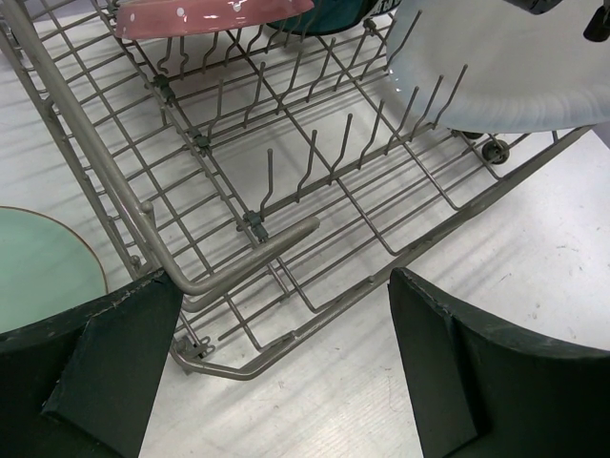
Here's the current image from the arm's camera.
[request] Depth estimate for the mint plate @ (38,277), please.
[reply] 336mm
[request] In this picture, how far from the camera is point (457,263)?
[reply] 449mm
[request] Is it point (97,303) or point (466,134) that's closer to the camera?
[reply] Point (97,303)
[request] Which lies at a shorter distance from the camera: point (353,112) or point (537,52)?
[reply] Point (537,52)
